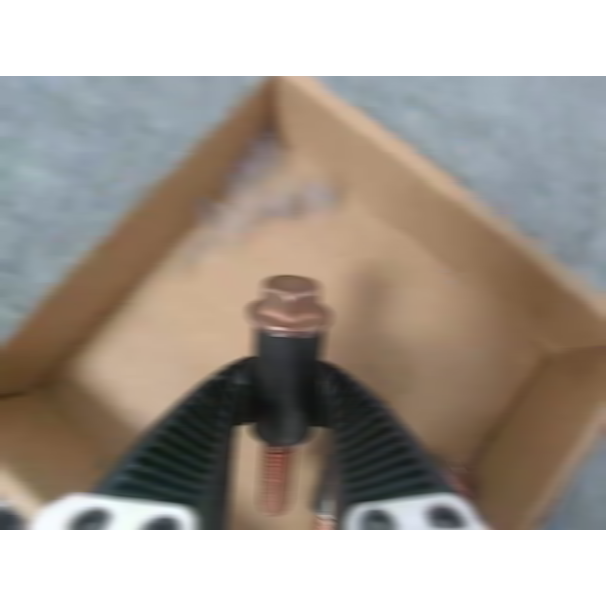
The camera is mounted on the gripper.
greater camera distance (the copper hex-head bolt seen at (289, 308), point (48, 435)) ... Point (48, 435)
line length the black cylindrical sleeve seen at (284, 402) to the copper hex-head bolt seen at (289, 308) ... 2.7 cm
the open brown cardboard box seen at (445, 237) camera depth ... 18.7 cm
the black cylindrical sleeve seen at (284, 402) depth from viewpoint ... 11.9 cm
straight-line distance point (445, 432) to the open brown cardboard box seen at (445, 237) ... 8.6 cm
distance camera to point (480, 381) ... 19.4 cm
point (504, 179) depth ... 23.0 cm
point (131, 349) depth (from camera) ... 18.9 cm
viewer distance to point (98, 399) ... 18.3 cm
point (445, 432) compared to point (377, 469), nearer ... Point (377, 469)
